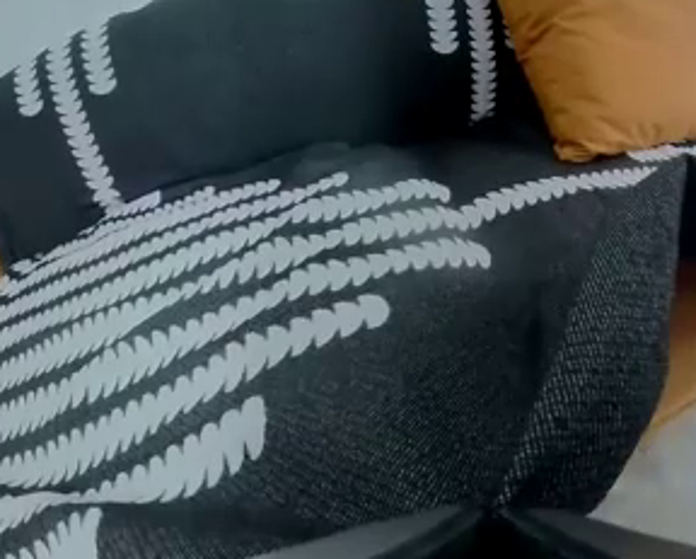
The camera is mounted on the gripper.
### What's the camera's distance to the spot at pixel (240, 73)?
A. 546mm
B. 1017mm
A

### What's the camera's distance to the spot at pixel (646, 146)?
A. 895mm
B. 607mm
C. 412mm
C

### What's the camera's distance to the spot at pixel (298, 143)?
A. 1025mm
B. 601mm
B

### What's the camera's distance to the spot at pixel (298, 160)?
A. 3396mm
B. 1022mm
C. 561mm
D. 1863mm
C

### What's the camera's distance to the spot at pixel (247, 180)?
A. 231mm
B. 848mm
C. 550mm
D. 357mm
C

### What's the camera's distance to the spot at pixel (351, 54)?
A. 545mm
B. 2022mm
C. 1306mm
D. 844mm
A

